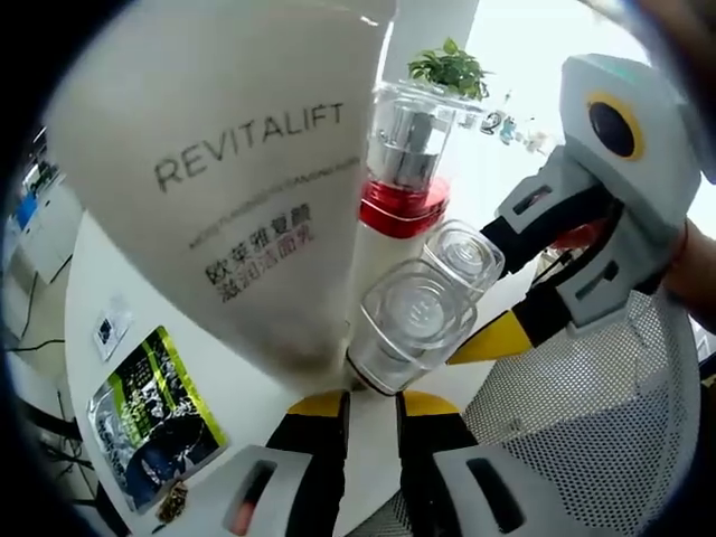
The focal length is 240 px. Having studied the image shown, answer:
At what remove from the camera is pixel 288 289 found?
0.167ft

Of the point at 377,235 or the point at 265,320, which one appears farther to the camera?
the point at 377,235

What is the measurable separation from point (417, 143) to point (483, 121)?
3.732 ft

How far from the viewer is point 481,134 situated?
0.667 metres

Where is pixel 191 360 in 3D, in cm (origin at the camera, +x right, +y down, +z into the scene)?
(-14.1, 6.2, 14.2)

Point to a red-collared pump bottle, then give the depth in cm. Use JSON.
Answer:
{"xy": [403, 168], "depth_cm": 6.7}

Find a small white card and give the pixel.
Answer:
[112,328]

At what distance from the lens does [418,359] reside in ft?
0.184

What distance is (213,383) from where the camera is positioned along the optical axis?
137 mm

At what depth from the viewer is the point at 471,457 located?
0.053 meters

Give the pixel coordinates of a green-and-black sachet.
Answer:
(157, 431)

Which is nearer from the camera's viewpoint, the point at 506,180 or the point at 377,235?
the point at 377,235

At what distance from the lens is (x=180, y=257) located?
0.087ft

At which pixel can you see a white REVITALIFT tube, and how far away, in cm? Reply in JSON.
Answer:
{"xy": [224, 180], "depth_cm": 2.6}

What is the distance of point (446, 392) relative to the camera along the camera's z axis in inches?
6.39

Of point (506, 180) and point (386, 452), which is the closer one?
point (386, 452)

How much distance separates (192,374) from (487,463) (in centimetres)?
19.5

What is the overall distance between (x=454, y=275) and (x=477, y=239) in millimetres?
22

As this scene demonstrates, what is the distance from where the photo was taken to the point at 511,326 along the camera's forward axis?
9.2cm

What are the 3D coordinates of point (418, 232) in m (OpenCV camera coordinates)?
(0.017, -0.018, 0.079)

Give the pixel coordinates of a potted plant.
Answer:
(450, 67)

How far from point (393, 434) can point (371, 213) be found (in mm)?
145
